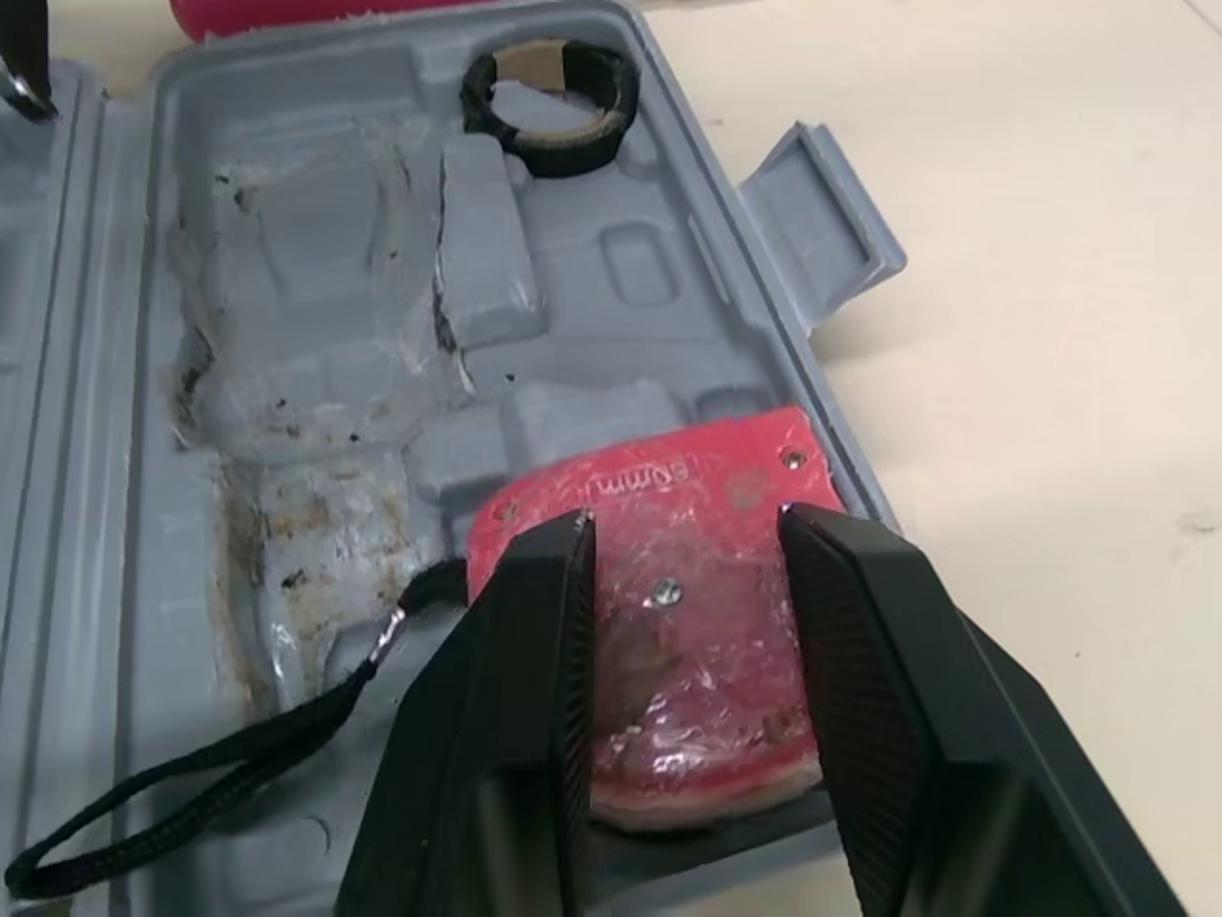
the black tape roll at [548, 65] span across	4.2 cm
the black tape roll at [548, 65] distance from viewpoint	19.4 cm
